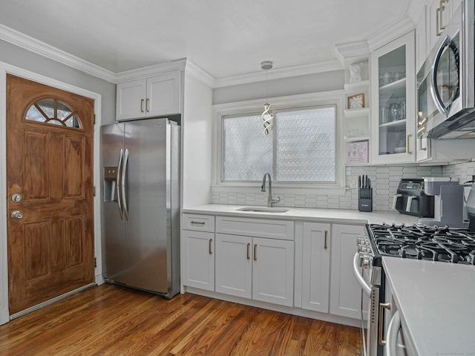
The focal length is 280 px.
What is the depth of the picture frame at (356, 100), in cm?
264.5
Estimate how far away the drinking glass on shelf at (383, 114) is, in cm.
231.8
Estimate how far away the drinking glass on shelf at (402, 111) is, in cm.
215.0
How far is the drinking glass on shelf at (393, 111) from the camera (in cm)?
222.9
